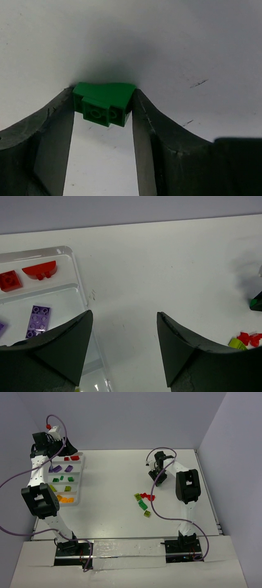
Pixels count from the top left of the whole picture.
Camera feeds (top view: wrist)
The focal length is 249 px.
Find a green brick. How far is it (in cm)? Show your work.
Location: (102, 100)
Edges: (103, 125), (104, 83)
Size in pixels = √((104 - 103)² + (125 - 83)²) = 42 px
True size ≈ 2.3 cm
Depth = focal length · true size / size in pixels = 249 · 2.3 / 42 = 13.6 cm
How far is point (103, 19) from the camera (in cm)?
12.0
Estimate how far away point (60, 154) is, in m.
0.107
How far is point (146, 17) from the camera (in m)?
0.119
